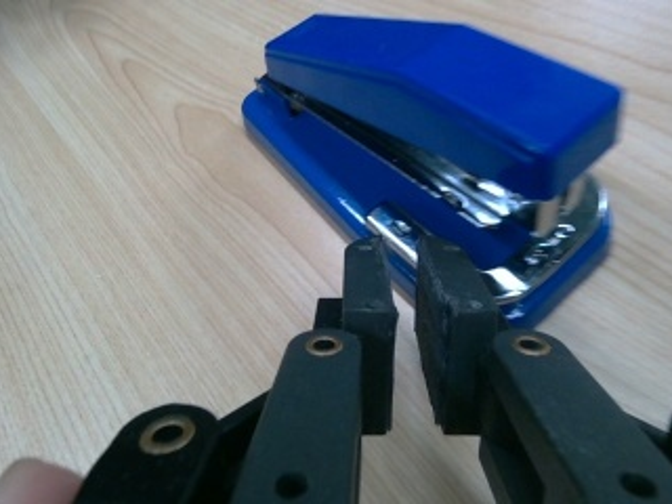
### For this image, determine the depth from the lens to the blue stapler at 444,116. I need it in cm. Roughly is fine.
9

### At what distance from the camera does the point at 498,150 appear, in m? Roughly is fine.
0.08

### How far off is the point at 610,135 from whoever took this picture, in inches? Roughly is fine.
3

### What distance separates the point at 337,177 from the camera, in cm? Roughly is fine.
14

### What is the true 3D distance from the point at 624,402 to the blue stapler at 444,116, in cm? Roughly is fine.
8

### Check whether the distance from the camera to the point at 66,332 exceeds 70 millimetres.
Yes.

